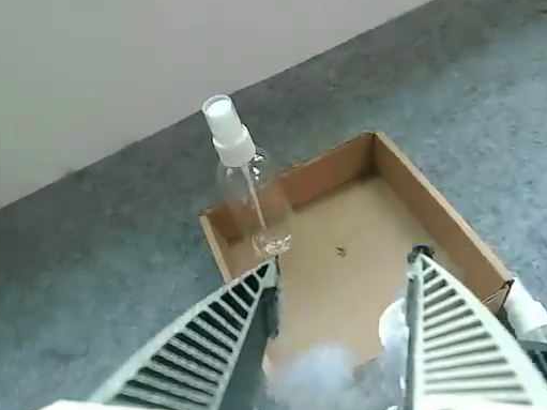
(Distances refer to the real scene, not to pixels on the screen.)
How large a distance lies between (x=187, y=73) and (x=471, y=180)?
271 millimetres

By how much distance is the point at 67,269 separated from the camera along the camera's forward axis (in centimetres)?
40.4

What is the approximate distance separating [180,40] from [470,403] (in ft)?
1.36

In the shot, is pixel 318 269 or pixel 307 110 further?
pixel 307 110

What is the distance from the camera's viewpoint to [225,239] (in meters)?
0.38

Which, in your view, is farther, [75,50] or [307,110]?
[307,110]

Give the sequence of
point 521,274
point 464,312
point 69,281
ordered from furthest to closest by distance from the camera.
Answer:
point 69,281, point 521,274, point 464,312

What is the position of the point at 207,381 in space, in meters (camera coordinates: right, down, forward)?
(-0.013, 0.034, 0.094)

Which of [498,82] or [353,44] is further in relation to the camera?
[353,44]

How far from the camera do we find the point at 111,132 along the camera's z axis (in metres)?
0.47

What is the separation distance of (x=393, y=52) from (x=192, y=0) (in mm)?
202

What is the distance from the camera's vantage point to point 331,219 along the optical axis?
0.37 m

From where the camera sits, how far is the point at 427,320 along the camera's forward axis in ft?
0.33

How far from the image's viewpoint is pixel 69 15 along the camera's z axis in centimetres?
38.2

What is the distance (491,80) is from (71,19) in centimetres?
35.8

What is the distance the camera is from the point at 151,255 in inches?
15.53

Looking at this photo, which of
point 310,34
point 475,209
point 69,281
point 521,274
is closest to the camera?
point 521,274

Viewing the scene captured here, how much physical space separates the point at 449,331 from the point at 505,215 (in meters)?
0.28

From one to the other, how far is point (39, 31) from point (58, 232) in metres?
0.17

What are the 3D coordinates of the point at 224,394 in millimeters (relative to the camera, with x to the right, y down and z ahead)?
(-9, 36, 92)

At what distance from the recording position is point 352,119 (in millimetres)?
436

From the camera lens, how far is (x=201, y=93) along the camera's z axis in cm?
47.9

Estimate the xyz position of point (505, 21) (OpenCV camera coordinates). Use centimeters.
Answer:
(23.0, -18.1, 47.1)
